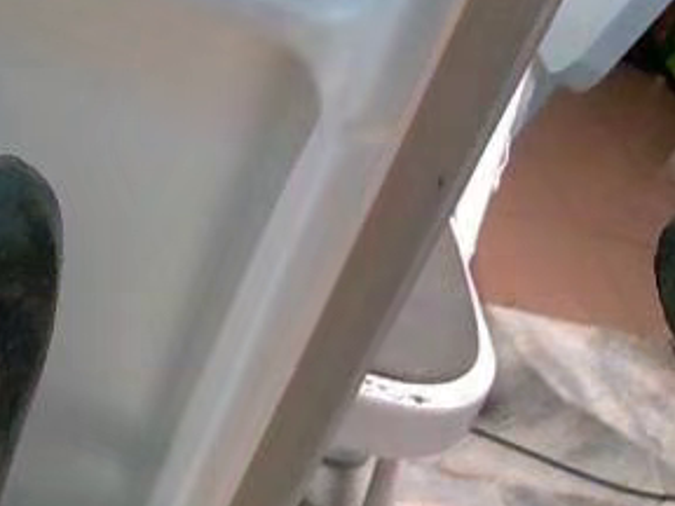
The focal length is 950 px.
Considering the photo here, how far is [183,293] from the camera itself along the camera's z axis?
0.336 m

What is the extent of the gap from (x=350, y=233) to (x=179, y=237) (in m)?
0.086

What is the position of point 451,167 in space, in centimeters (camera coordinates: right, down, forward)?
(3.6, -2.8, 30.7)

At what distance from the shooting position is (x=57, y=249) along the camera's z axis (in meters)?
0.094

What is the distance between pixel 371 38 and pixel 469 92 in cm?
7.4

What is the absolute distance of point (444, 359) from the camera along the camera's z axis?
1.648ft

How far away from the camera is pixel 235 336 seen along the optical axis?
27.9 cm

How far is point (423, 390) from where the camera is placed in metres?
0.476

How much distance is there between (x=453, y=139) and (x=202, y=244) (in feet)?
0.298

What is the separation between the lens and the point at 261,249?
0.265 m

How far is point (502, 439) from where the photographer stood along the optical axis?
44.44 inches

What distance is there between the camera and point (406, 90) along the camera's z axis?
22.7 centimetres

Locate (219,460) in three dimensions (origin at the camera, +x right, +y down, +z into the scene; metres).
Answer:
(-0.038, 0.065, 0.301)

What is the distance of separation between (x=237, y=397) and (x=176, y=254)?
0.203 ft

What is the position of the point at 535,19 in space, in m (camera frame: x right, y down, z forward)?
(0.058, -0.069, 0.278)

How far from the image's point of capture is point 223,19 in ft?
0.763
